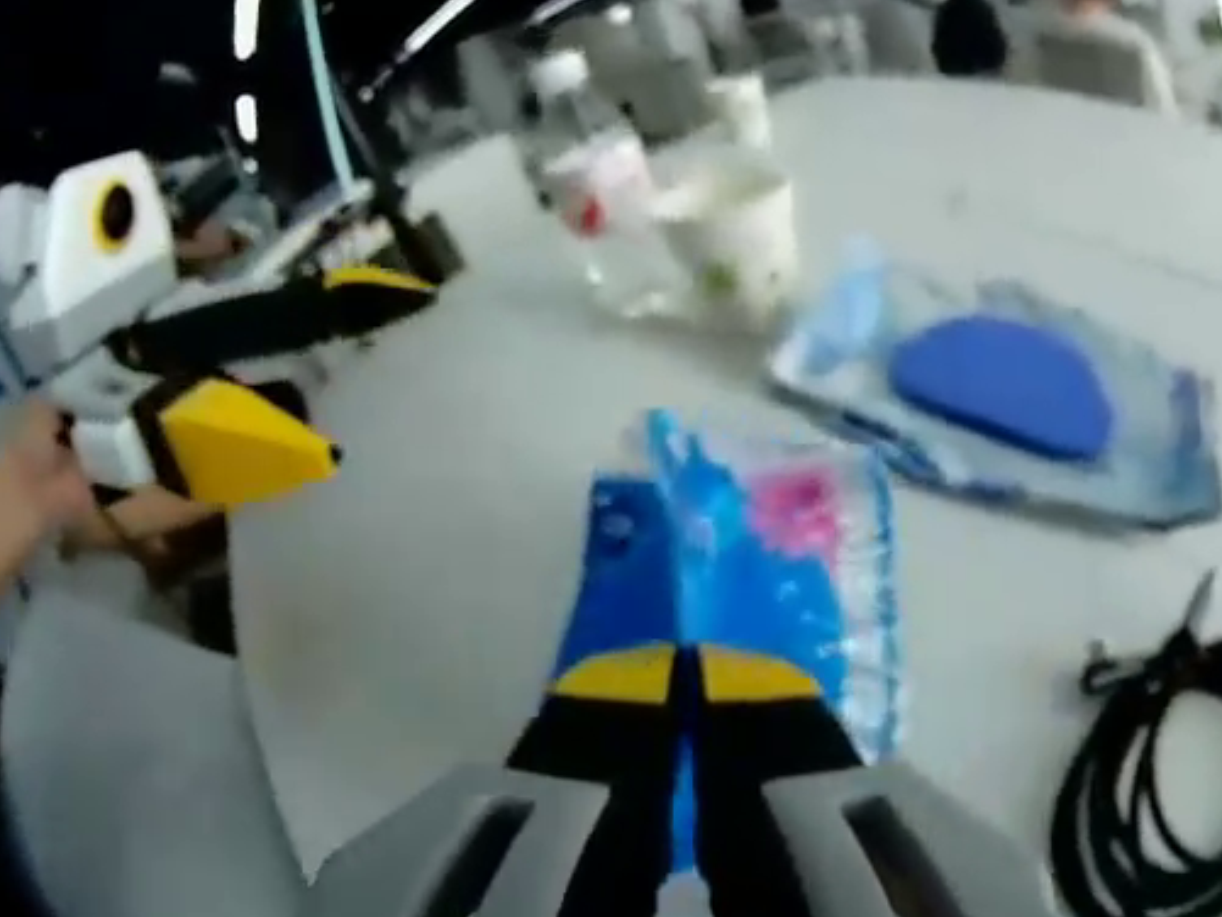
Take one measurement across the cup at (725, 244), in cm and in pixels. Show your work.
True span ~ 6.4 cm
Opposite edges: (672, 250), (796, 237)
Span in pixels = sqrt((796 - 672)**2 + (250 - 237)**2) = 125 px
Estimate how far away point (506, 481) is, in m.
0.262
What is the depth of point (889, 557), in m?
0.136
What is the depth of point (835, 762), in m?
0.061
